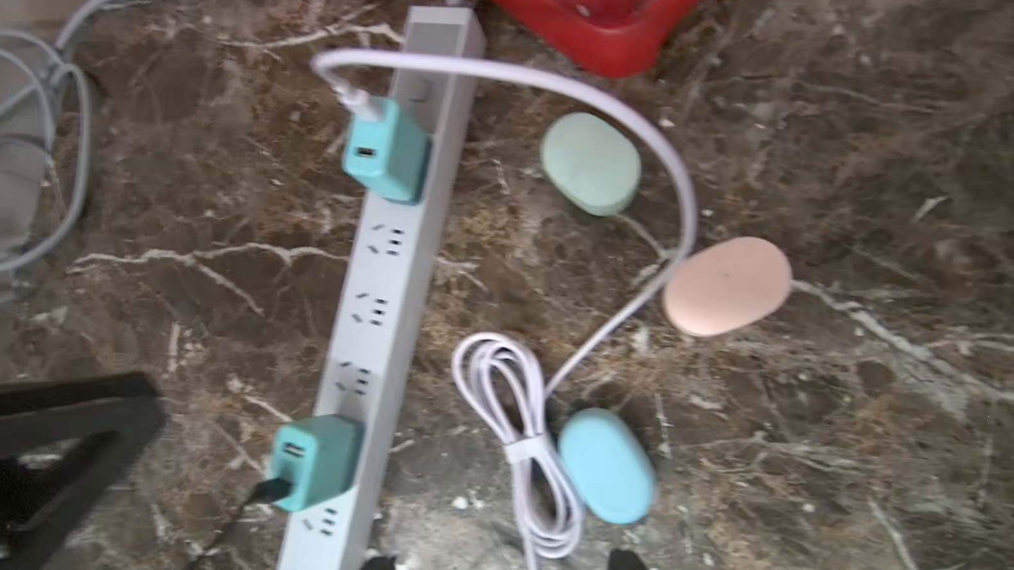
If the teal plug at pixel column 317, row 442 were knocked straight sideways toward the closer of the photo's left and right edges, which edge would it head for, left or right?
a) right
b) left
b)
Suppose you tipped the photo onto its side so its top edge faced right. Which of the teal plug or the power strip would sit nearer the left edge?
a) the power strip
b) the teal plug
b)
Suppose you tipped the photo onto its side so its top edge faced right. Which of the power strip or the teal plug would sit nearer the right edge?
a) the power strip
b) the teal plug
a)
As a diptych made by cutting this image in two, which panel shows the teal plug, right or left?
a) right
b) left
b)
